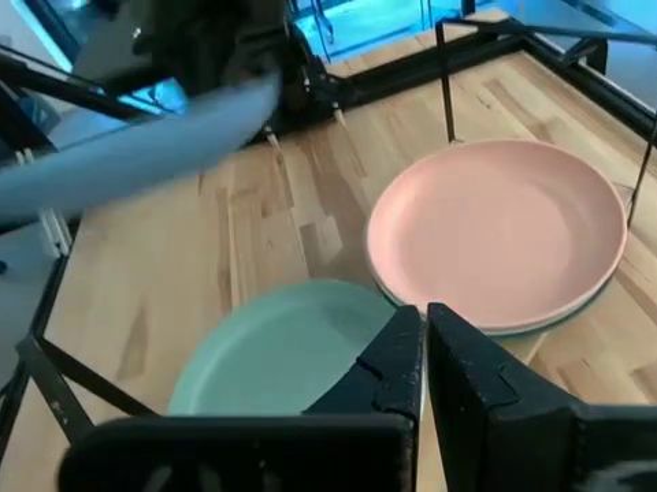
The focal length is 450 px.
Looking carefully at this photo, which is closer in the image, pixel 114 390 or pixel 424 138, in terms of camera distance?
pixel 114 390

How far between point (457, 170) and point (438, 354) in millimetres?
319

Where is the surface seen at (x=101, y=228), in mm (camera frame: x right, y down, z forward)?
(-316, -24, 663)

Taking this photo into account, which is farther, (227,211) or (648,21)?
(648,21)

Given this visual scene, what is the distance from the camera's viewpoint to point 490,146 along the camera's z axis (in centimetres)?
36.8

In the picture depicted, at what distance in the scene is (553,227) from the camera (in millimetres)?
327

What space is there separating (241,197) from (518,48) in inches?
18.94

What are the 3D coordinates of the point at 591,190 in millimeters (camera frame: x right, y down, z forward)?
(202, -43, 319)

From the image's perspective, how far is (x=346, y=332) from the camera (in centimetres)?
34.9

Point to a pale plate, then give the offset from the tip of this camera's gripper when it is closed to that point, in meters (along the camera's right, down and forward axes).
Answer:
[508,233], offset (0.118, -0.029, 0.229)

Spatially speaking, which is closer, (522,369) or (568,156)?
(522,369)

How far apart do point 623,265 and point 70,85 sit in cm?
68.3

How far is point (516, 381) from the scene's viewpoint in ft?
0.210

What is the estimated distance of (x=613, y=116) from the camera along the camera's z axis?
504 mm

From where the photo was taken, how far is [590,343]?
0.337 metres

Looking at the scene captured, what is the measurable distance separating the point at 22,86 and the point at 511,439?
0.713 metres

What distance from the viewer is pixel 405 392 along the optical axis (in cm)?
6.3

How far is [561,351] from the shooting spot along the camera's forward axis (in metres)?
0.341
